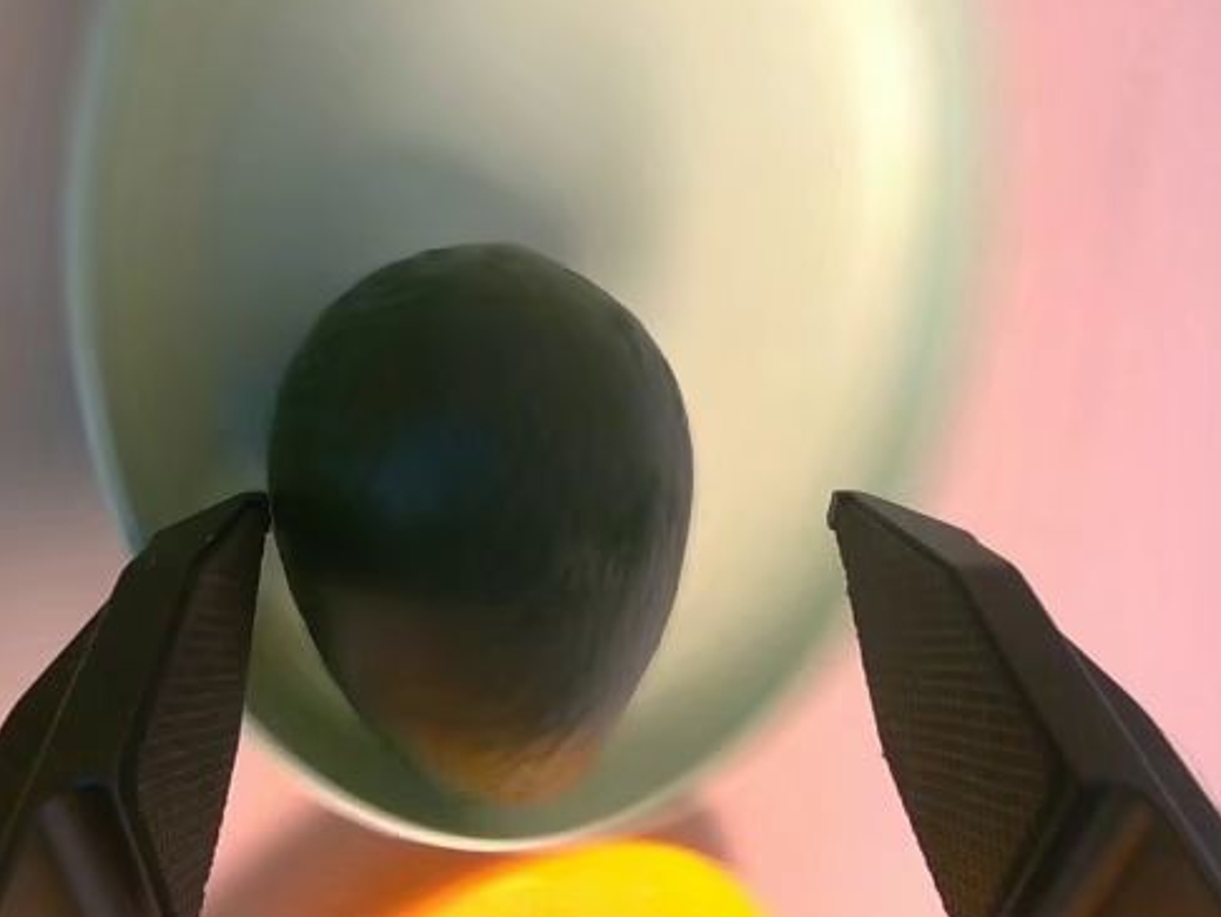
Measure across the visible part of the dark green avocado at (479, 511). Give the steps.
True size ≈ 7.0 cm
Endpoints: (479, 244), (479, 795)
Apparent size = 795 − 244 = 551 px
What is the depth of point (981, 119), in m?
0.22
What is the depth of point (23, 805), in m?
0.08
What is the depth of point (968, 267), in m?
0.23
